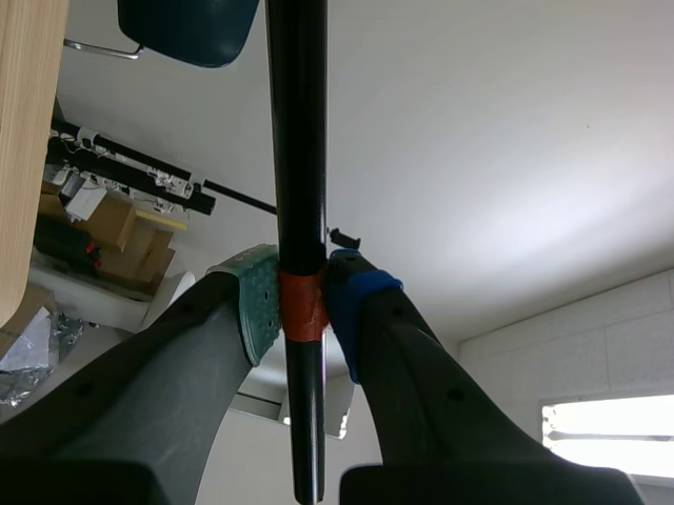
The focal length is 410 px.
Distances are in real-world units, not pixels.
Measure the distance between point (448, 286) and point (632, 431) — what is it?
1030mm

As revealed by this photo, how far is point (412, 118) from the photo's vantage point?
134.0cm

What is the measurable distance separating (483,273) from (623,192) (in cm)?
79.2

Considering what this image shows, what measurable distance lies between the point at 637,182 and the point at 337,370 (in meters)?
2.009

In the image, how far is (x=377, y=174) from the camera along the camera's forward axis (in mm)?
1628

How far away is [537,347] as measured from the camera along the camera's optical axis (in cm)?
220.9

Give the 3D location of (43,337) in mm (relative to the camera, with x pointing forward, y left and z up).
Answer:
(1750, 1291, -377)

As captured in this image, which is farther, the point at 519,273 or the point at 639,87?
the point at 519,273

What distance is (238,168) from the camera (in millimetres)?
1721

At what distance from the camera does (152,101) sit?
1.508m

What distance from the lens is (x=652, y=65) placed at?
3.323ft

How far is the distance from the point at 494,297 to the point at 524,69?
4.675 ft

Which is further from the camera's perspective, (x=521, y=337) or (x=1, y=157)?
(x=521, y=337)

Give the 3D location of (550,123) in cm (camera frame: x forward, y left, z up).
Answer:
(122.9, -62.2, 38.0)

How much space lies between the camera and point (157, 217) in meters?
2.232

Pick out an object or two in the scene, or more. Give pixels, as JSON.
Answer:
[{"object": "rod", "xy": [296, 159]}]

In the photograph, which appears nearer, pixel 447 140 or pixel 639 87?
pixel 639 87

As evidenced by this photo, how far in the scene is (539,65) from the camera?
108.1 centimetres
